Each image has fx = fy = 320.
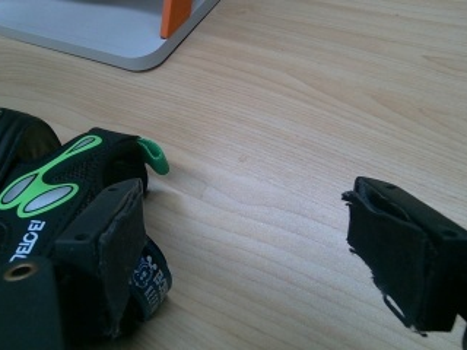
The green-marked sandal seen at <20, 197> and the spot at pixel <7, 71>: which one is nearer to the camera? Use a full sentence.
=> Of the spot at pixel <7, 71> and the green-marked sandal seen at <20, 197>, the one nearer the lens is the green-marked sandal seen at <20, 197>.
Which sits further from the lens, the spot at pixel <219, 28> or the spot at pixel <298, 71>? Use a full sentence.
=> Between the spot at pixel <298, 71> and the spot at pixel <219, 28>, the greater distance from the camera belongs to the spot at pixel <219, 28>.
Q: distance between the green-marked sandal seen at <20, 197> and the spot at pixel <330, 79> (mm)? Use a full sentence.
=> The segment joining the green-marked sandal seen at <20, 197> and the spot at pixel <330, 79> has a length of 212 mm.
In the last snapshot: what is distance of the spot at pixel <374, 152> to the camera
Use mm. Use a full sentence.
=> The depth of the spot at pixel <374, 152> is 202 mm.
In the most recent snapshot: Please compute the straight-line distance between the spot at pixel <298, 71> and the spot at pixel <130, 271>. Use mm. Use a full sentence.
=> The straight-line distance between the spot at pixel <298, 71> and the spot at pixel <130, 271> is 208 mm.
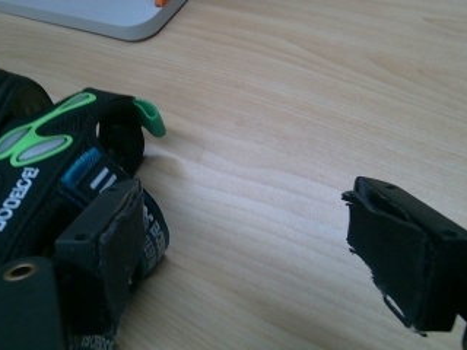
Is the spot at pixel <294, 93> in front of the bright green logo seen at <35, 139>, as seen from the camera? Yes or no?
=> no
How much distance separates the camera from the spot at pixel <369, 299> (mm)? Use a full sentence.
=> The distance between the lens and the spot at pixel <369, 299> is 144 mm.
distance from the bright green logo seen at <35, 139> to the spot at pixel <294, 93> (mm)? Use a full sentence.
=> From the bright green logo seen at <35, 139> to the spot at pixel <294, 93> it is 154 mm.
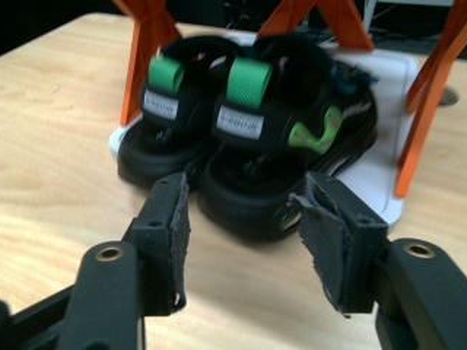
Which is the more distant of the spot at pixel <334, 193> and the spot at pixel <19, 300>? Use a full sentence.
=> Of the spot at pixel <334, 193> and the spot at pixel <19, 300>, the more distant from the viewpoint is the spot at pixel <19, 300>.
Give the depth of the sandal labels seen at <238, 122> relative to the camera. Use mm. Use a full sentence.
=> The distance from the camera to the sandal labels seen at <238, 122> is 183 mm.
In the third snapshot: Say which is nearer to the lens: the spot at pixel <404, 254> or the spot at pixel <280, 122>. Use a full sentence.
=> When the spot at pixel <404, 254> and the spot at pixel <280, 122> are compared by distance to the camera, the closer is the spot at pixel <404, 254>.
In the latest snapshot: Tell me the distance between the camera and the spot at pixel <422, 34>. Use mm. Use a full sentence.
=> Judging by eye, the spot at pixel <422, 34> is 1869 mm from the camera.
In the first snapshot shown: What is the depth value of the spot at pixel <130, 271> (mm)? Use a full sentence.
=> The spot at pixel <130, 271> is at a depth of 84 mm.
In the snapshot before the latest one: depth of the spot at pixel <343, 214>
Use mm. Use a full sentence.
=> Along the camera's viewing axis, the spot at pixel <343, 214> is 166 mm out.
